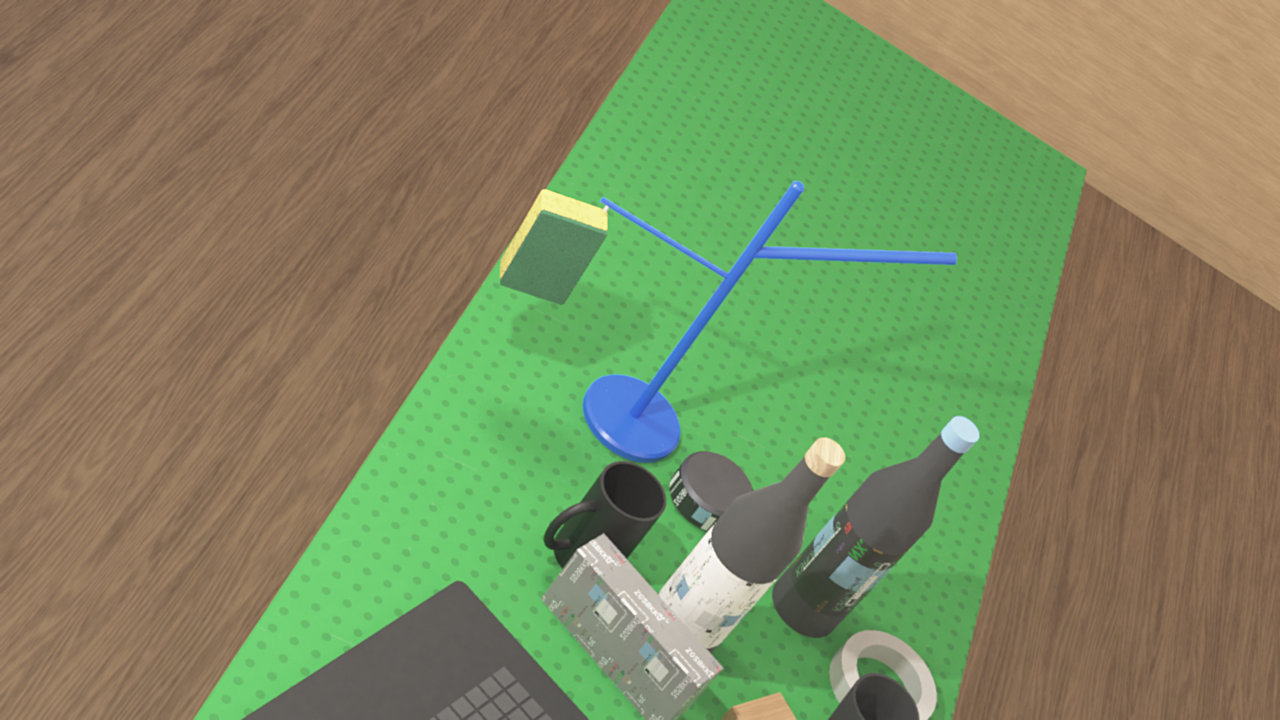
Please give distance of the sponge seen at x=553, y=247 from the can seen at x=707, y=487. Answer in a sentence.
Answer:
A string stretched from the sponge seen at x=553, y=247 to the can seen at x=707, y=487 would measure 0.32 m.
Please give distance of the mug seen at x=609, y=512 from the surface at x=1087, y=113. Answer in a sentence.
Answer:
A string stretched from the mug seen at x=609, y=512 to the surface at x=1087, y=113 would measure 3.07 m.
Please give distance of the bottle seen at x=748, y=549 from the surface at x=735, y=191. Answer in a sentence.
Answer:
A string stretched from the bottle seen at x=748, y=549 to the surface at x=735, y=191 would measure 0.77 m.
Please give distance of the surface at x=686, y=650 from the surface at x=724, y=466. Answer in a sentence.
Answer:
A string stretched from the surface at x=686, y=650 to the surface at x=724, y=466 would measure 0.30 m.
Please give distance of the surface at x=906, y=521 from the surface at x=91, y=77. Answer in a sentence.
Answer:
A string stretched from the surface at x=906, y=521 to the surface at x=91, y=77 would measure 2.04 m.
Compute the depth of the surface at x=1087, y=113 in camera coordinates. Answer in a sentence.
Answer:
From the lens, the surface at x=1087, y=113 is about 4.57 m away.
